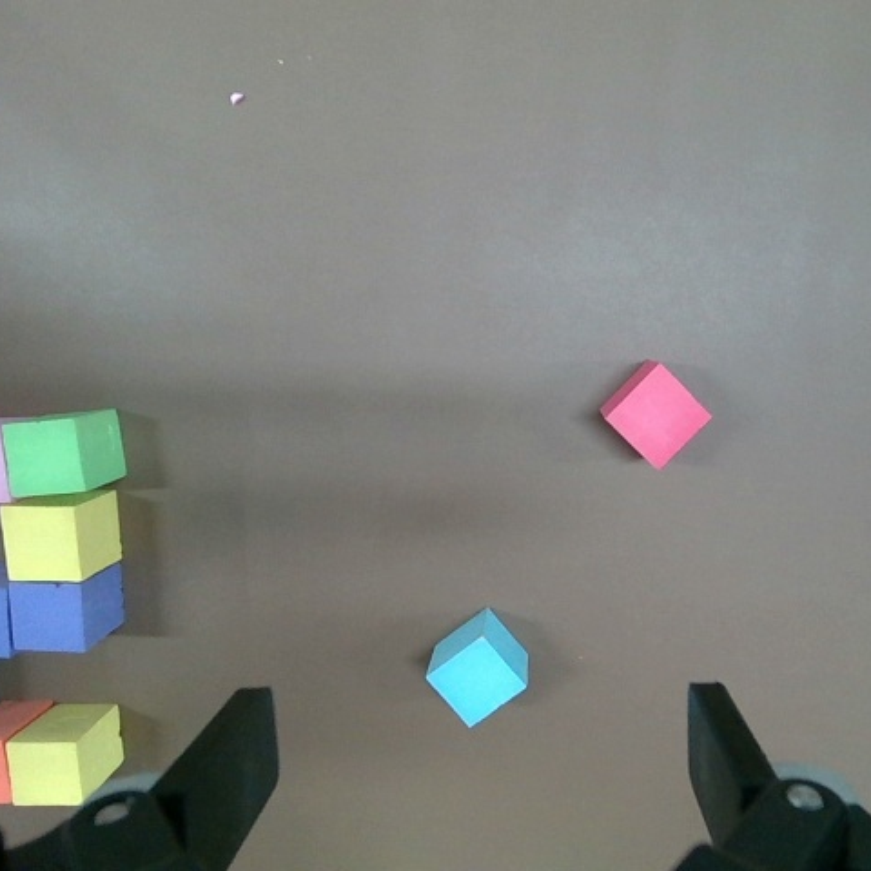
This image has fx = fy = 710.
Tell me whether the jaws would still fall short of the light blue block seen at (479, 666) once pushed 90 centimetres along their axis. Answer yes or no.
no
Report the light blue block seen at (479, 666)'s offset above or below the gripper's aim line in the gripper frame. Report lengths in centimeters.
down by 17.2 centimetres
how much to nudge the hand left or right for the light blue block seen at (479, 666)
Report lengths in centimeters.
left by 2.7 centimetres
